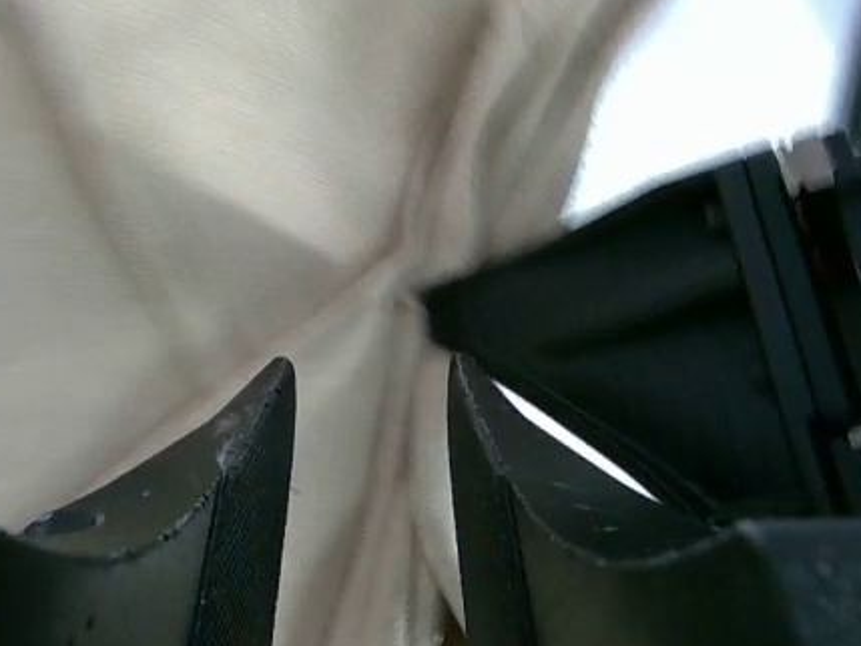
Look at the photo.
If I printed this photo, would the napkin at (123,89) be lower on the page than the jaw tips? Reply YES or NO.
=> NO.
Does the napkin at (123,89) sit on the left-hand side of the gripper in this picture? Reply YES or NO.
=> YES
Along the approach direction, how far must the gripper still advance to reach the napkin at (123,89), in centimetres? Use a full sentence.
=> Measured along the approach axis, the fingertips are short of the napkin at (123,89) by 3.7 centimetres.
